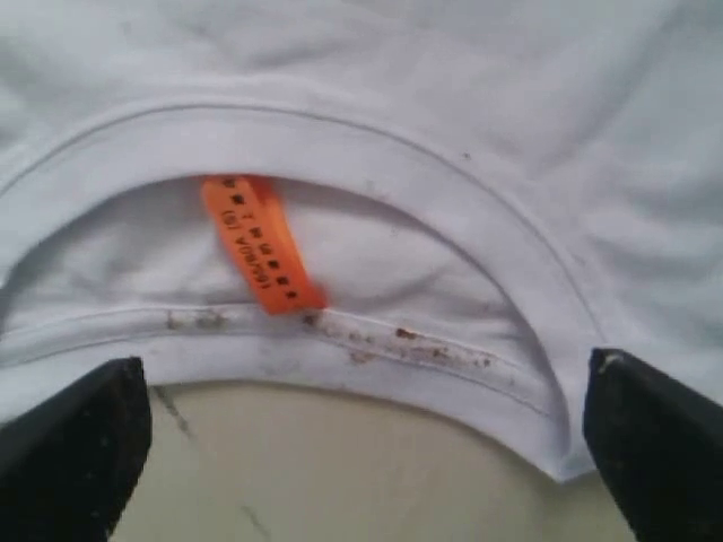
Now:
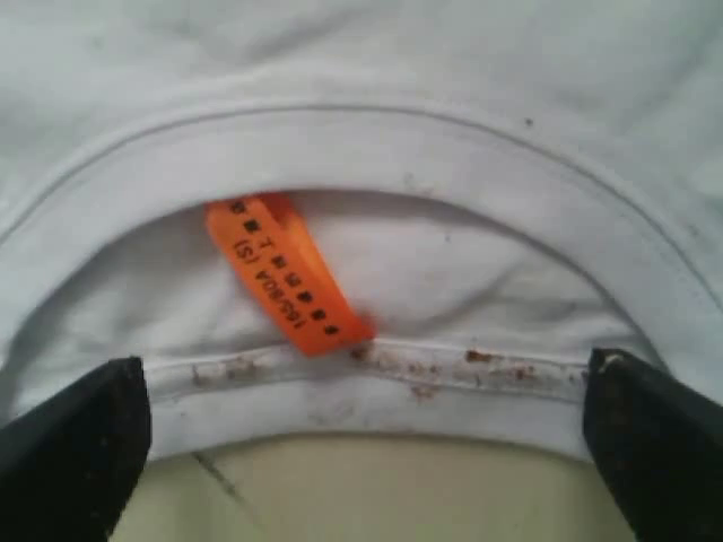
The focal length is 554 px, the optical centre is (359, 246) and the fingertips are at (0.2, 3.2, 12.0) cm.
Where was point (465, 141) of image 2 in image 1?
[417, 162]
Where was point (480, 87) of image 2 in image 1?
[434, 122]
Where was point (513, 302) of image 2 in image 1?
[439, 295]
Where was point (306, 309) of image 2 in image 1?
[273, 275]
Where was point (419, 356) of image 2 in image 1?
[359, 327]
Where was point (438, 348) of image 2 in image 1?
[375, 323]
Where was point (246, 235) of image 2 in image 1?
[232, 206]
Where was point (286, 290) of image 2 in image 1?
[259, 256]
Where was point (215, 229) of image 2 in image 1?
[207, 197]
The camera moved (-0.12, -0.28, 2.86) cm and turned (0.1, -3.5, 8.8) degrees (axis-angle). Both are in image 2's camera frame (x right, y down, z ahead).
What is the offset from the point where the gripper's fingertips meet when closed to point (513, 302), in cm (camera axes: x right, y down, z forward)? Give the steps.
Match in image 1: (439, 295)
Lens distortion: small
With the camera's turn undone = (439, 295) rotated by (-0.1, 3.5, -8.8) degrees = (481, 281)
Shift in x = 481 - 513 = -32 px
Pixels from centre = 481 - 359 = 122 px
Depth = (focal length * move right - pixels from centre * move ahead) / shift = (554 * (-0.12) - 122 * 2.86) / (-32) = (-66.48 - 348.92) / (-32) = -415.4 / (-32) = 13.0 cm
Right of the camera = (x - centre x) * depth / focal length = (513 - 359) * 13.0 / 554 = 3.6 cm
Down from the camera = (y - centre y) * depth / focal length = (302 - 246) * 13.0 / 554 = 1.3 cm
Offset = (right, down, depth) - fingertips = (3.6, 1.3, 13.0) - (0.2, 3.2, 12.0) = (3.4, -1.9, 1.0) cm
Between the fingers? no
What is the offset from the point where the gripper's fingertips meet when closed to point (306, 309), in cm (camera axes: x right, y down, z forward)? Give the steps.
Match in image 1: (273, 275)
Lens distortion: small
With the camera's turn undone = (273, 275) rotated by (-0.1, 3.5, -8.8) degrees = (313, 286)
Shift in y = 286 - 309 = -23 px
Pixels from centre = 286 - 246 = 40 px
Depth = (focal length * move down - pixels from centre * move ahead) / shift = (554 * (-0.28) - 40 * 2.86) / (-23) = (-155.12 - 114.4) / (-23) = -269.52 / (-23) = 11.7 cm
Right of the camera = (x - centre x) * depth / focal length = (306 - 359) * 11.7 / 554 = -1.1 cm
Down from the camera = (y - centre y) * depth / focal length = (309 - 246) * 11.7 / 554 = 1.3 cm
Offset = (right, down, depth) - fingertips = (-1.1, 1.3, 11.7) - (0.2, 3.2, 12.0) = (-1.3, -1.9, -0.3) cm
Between the fingers? no
